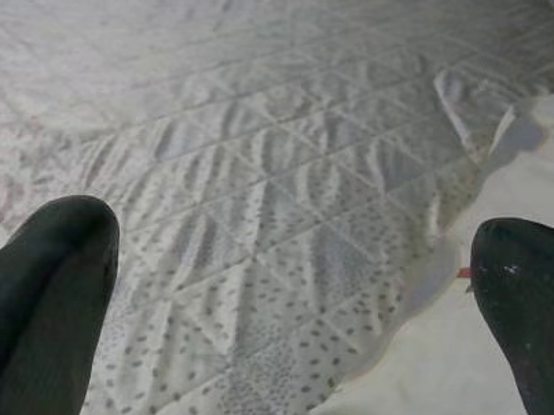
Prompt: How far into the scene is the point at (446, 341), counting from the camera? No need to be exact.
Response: 15 inches.

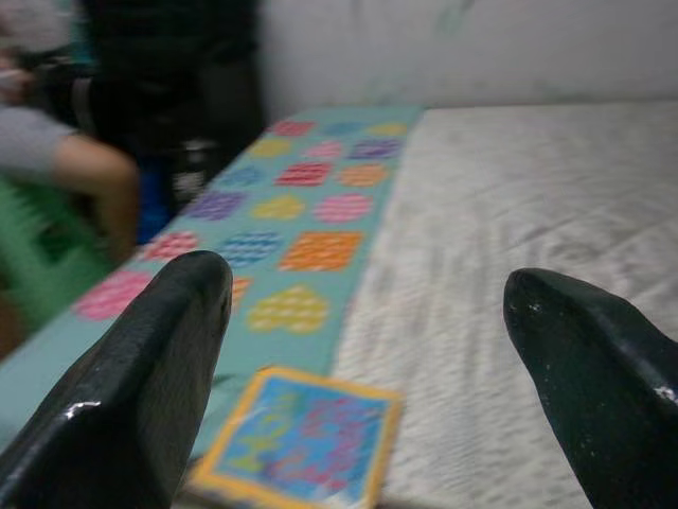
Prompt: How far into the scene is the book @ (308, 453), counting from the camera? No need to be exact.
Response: 18 inches.

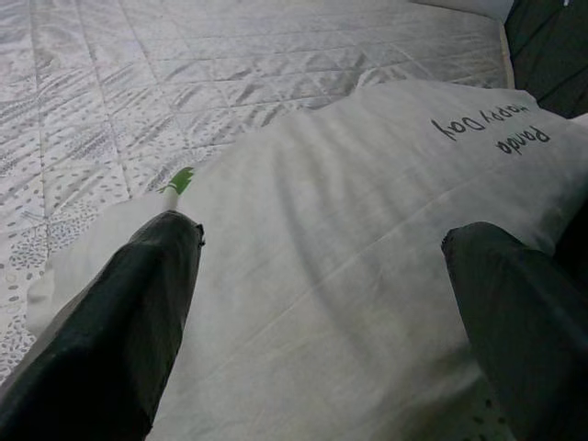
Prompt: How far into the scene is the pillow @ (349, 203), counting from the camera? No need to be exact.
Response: 11 inches.

